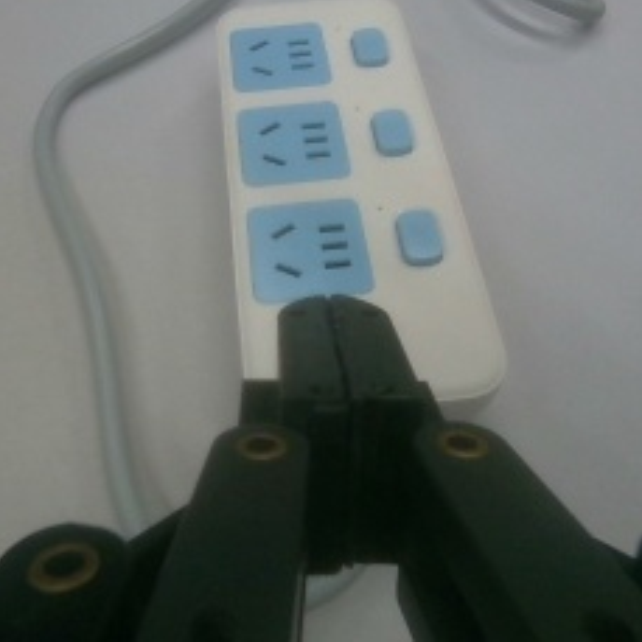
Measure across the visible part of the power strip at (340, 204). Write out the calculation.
True size ≈ 6.9 cm
Edge pixels: (230, 214), (456, 195)
Size in the image = √((456 − 230)² + (214 − 195)²) = 227 px
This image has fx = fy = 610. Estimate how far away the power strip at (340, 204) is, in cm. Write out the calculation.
Depth = focal length × true size / size in the image = 610 × 6.9 / 227 = 18.5 cm
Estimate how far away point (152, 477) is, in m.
0.177
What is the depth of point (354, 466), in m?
0.080
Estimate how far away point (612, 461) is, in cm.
17.5
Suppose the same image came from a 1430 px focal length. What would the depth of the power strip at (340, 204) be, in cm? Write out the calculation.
Depth = focal length × true size / size in the image = 1430 × 6.9 / 227 = 43.5 cm
